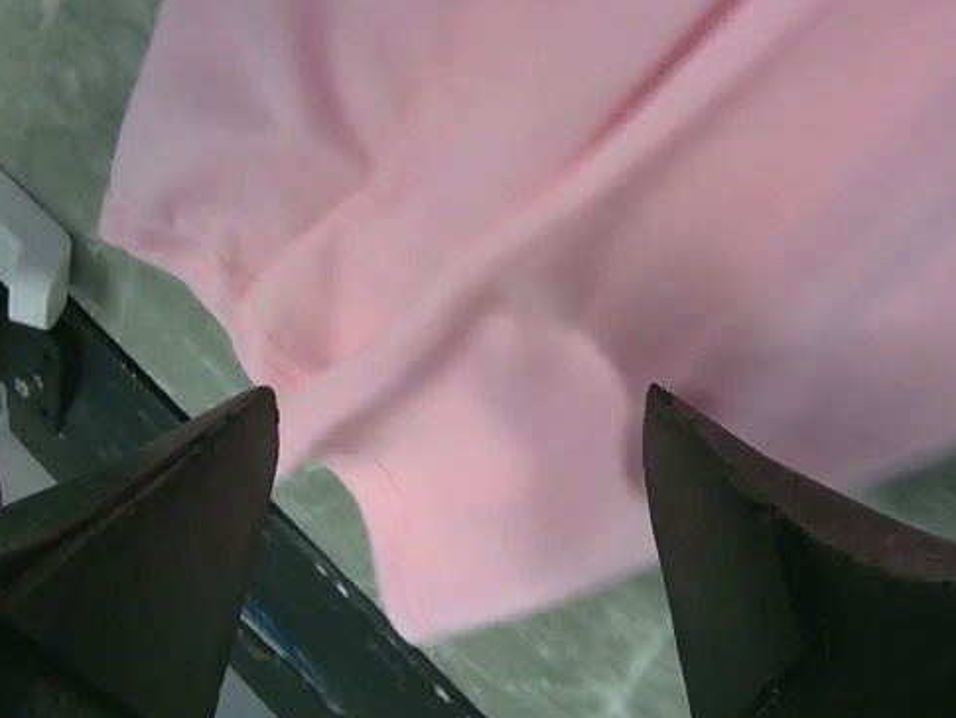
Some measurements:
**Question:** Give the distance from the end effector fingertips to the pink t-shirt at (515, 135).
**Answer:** 62 millimetres.

